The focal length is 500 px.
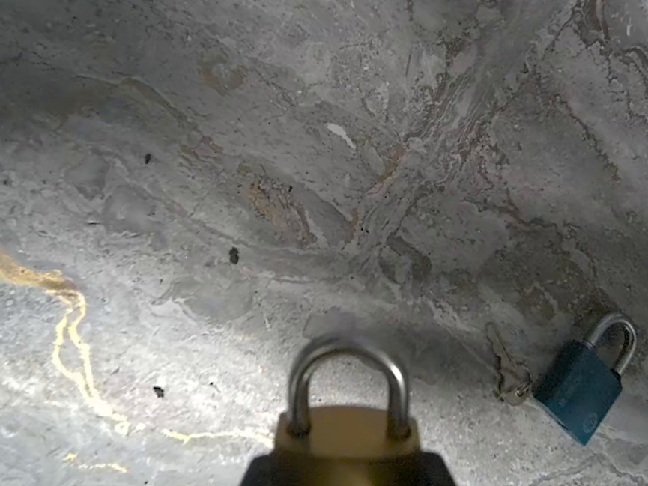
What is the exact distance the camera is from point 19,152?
16.9 centimetres

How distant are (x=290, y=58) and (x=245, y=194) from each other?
5.2cm

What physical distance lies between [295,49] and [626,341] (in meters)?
0.219

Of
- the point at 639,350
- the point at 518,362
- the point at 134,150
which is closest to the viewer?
the point at 134,150

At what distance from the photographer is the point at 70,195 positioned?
0.176 meters

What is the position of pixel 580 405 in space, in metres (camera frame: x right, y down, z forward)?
(0.126, 0.073, 0.245)

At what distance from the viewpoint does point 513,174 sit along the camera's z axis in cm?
22.9

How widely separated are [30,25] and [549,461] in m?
0.290

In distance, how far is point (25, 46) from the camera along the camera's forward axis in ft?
0.538

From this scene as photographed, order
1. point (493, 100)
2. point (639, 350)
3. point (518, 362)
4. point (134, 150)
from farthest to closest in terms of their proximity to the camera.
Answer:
point (639, 350), point (518, 362), point (493, 100), point (134, 150)

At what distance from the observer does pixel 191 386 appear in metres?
0.200

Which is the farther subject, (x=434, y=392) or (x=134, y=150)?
(x=434, y=392)

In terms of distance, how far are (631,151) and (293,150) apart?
0.586ft

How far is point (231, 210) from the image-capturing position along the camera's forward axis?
0.633 feet

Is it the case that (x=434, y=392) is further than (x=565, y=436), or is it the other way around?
(x=565, y=436)

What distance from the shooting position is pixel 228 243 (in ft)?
0.639

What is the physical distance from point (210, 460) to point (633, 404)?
225 millimetres

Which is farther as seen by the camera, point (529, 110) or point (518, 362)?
point (518, 362)

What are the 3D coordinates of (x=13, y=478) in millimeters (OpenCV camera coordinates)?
(-106, 75, 187)

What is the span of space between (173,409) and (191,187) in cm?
7.9

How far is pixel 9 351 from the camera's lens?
0.588ft

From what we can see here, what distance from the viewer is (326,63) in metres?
0.194

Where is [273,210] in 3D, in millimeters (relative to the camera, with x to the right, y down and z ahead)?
(-19, -13, 198)
